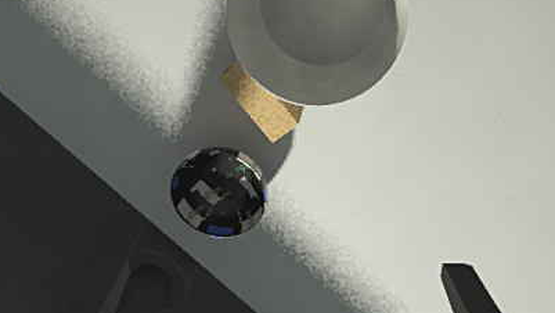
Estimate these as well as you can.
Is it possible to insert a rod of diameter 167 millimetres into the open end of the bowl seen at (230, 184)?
no
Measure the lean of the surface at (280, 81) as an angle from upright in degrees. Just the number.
7
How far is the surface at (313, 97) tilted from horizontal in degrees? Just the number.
82
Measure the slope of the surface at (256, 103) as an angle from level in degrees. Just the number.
0
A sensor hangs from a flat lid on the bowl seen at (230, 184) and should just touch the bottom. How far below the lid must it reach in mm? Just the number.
42
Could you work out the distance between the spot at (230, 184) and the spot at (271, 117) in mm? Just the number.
113
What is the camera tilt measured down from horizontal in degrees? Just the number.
64
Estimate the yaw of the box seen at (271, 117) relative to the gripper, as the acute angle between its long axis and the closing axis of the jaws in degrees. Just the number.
50
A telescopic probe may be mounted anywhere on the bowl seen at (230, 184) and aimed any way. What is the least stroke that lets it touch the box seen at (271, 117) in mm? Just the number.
32
